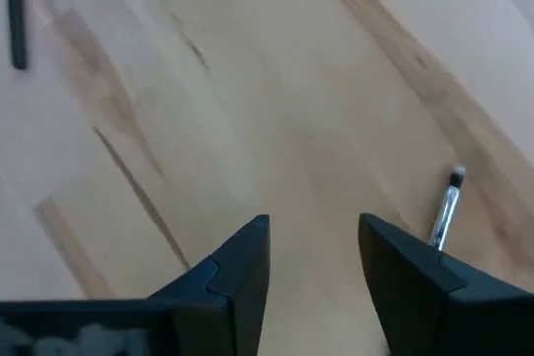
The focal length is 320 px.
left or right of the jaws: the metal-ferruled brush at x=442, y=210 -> Right
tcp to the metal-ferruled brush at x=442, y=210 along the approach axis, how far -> About 2.4 cm
